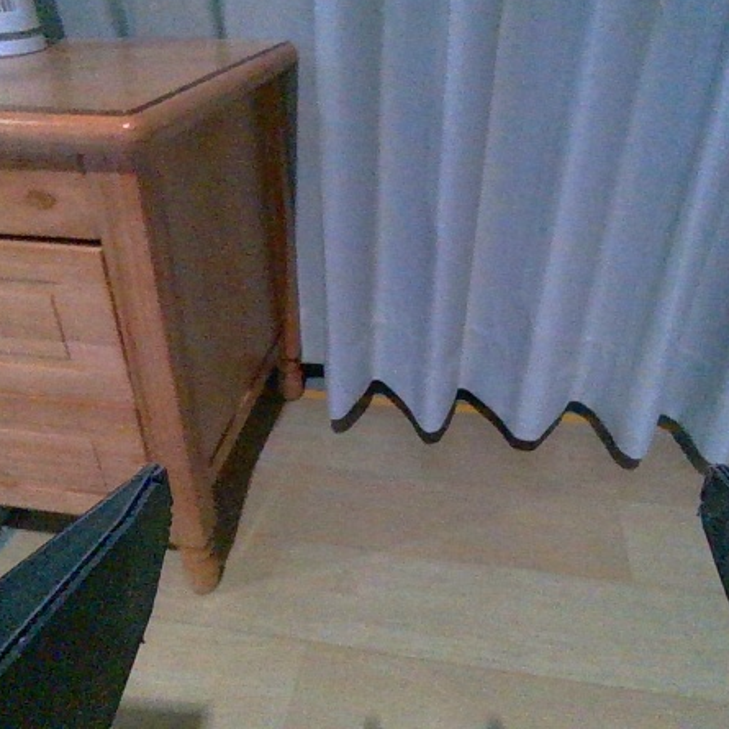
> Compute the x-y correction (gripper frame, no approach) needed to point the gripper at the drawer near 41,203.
23.5 cm to the left and 6.7 cm down
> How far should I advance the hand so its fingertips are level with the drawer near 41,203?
About 34.6 cm
